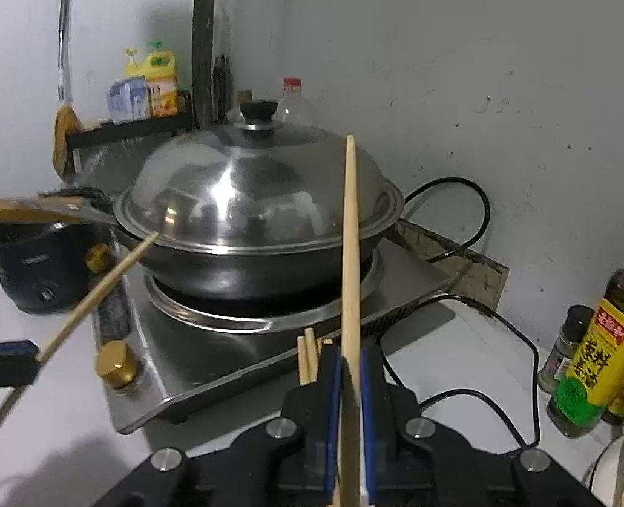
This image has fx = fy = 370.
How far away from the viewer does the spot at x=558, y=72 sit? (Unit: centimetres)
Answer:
About 32 centimetres.
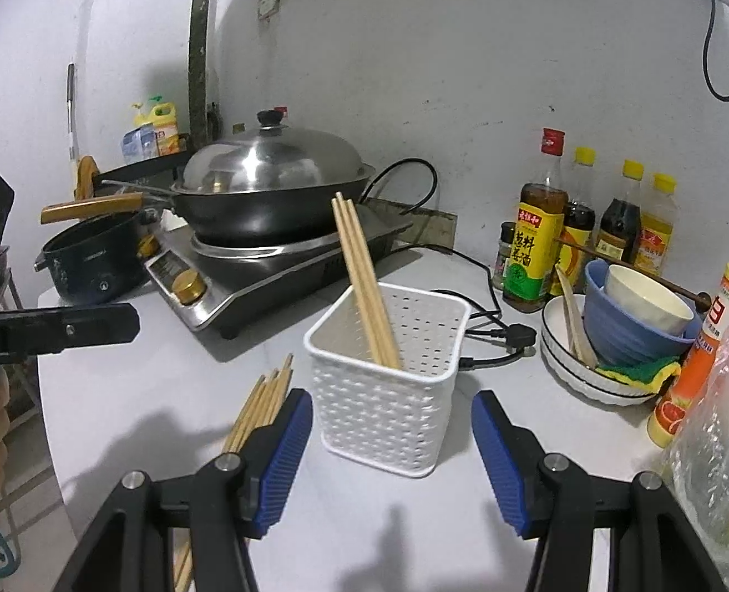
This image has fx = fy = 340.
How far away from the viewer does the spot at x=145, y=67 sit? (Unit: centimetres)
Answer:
About 81 centimetres.
